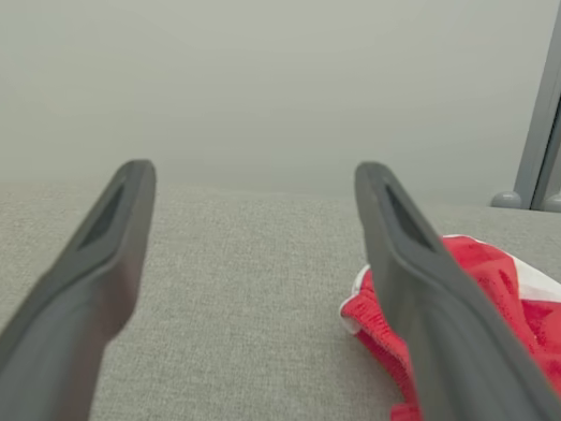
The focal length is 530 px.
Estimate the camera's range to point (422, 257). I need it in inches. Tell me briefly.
Approximately 3.2 inches.
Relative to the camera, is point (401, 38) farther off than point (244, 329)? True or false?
true
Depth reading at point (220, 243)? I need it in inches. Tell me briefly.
15.3 inches, roughly.
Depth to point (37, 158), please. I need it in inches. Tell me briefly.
Roughly 32.3 inches from the viewpoint.
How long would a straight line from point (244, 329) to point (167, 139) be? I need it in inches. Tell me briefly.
roughly 20.5 inches
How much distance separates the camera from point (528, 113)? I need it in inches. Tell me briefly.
27.3 inches or so.
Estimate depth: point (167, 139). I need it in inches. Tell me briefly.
About 30.6 inches from the camera.
